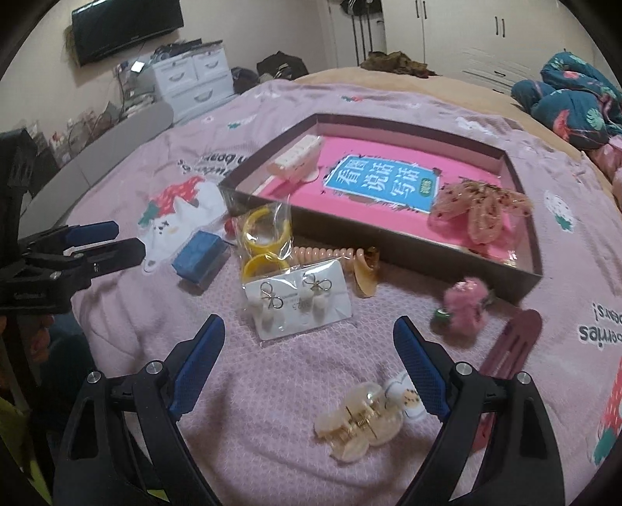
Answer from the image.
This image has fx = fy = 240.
Does the white clip located at x=297, y=157 appear closer to the camera than the brown box located at x=388, y=237 in this picture?
No
Does point x=320, y=237 appear closer to the camera than the earring card located at x=299, y=304 in this picture?
No
Does the bag located at x=264, y=241 appear closer to the camera than the pink pom-pom clip located at x=466, y=306 in this picture?
No
